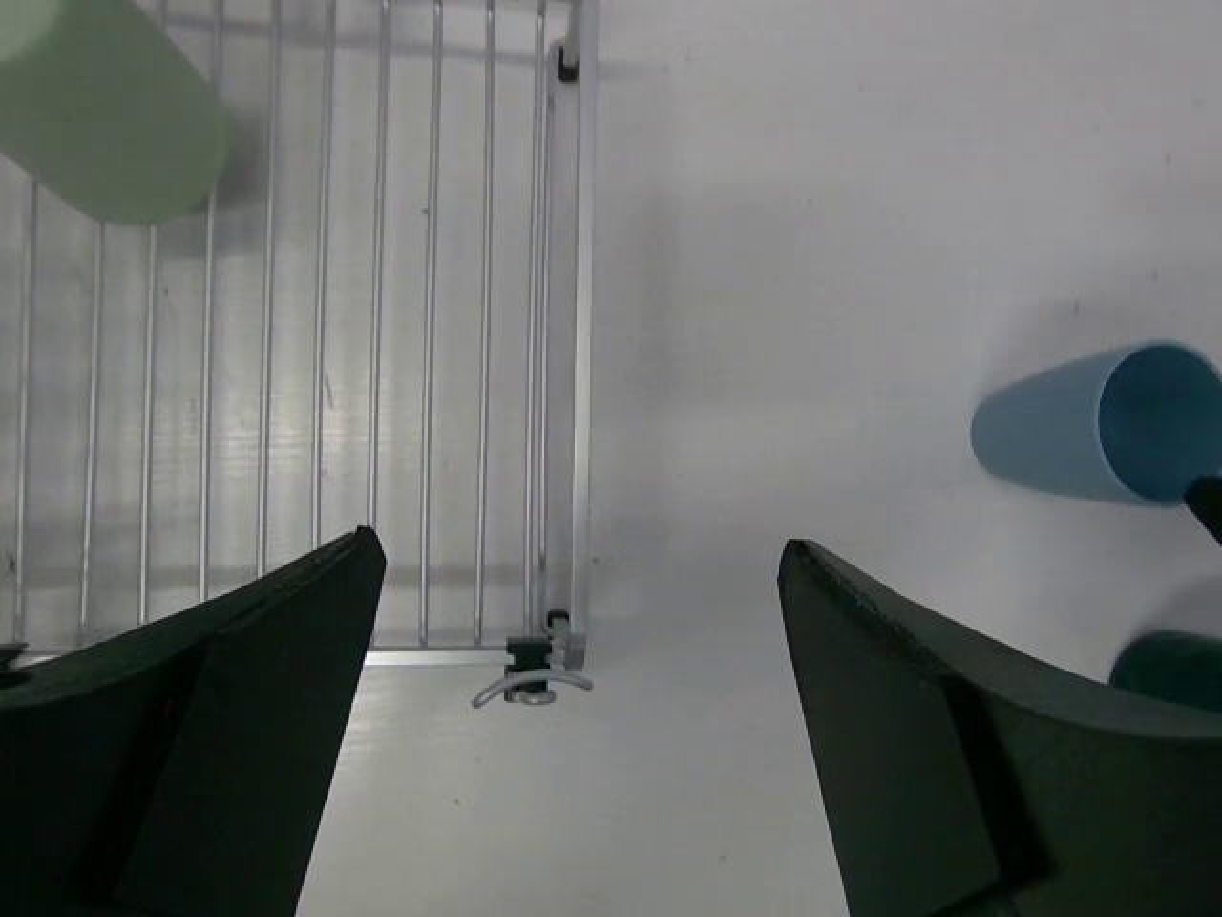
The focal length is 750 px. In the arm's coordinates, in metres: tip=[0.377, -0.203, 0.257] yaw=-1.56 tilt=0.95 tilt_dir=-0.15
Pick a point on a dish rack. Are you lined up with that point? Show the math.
Dish rack: pixel (340, 348)
Where the gripper would land if lowered straight down: (497, 520)
Offset right in the image ≈ -0.080 m
Offset up in the image ≈ 0.086 m
Image right, in the arm's axes = (cos(yaw), sin(yaw)) = (cos(-1.56), sin(-1.56)) = (0.011, -1.000)
Image up, in the arm's axes = (-sin(yaw), cos(yaw)) = (1.000, 0.011)
Move = offset right × image right + offset up × image up = -0.080 × (0.011, -1.000) + 0.086 × (1.000, 0.011) = (0.085, 0.081) m
New position = tip + move = (0.377, -0.203) + (0.085, 0.081) = (0.462, -0.122) m
Length of the move = √(0.085² + 0.081²) = 0.117 m
Lined up (within 0.02 m)? 0.117 ≥ 0.02, so no
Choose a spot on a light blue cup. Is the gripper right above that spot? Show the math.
Light blue cup: pixel (1114, 425)
Where the gripper would land if lowered straight down: (497, 520)
Offset right in the image ≈ 0.331 m
Offset up in the image ≈ 0.054 m
Image right, in the arm's axes = (cos(yaw), sin(yaw)) = (cos(-1.56), sin(-1.56)) = (0.011, -1.000)
Image up, in the arm's axes = (-sin(yaw), cos(yaw)) = (1.000, 0.011)
Move = offset right × image right + offset up × image up = 0.331 × (0.011, -1.000) + 0.054 × (1.000, 0.011) = (0.058, -0.330) m
New position = tip + move = (0.377, -0.203) + (0.058, -0.330) = (0.435, -0.533) m
Length of the move = √(0.058² + (-0.330)²) = 0.335 m
Lined up (within 0.02 m)? 0.335 ≥ 0.02, so no
